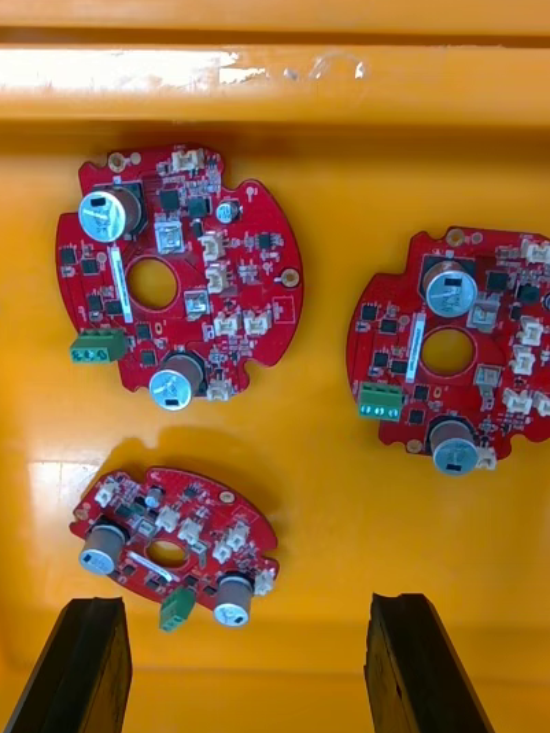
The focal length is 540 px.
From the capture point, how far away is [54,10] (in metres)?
0.110

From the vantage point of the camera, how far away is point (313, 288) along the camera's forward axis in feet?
0.658

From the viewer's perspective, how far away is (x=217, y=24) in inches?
4.37

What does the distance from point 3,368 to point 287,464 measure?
125mm

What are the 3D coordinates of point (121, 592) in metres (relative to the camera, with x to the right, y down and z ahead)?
(-0.077, 0.113, 0.268)

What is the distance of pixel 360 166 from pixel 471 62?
2.75 inches

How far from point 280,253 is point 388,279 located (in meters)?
0.043

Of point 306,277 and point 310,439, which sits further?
point 310,439

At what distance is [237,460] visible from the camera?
23.3 centimetres

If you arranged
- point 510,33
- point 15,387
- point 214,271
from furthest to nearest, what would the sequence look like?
point 15,387
point 214,271
point 510,33

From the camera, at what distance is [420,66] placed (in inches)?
4.50

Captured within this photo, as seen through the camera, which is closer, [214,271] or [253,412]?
[214,271]

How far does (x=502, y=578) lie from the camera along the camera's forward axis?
26.1 centimetres

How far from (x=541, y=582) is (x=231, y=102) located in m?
0.257

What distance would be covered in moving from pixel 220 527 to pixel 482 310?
0.138 metres

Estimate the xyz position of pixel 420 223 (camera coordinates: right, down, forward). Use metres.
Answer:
(0.051, -0.050, 0.191)

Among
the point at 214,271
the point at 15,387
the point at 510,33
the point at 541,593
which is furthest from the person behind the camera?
the point at 541,593

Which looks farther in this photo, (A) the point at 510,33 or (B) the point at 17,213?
(B) the point at 17,213

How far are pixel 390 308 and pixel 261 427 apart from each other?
0.237ft

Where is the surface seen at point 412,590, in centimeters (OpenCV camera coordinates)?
(6.7, 10.9, 26.6)

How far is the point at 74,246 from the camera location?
0.190 meters

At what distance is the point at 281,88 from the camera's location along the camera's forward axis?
116mm

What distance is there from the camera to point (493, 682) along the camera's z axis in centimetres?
29.1
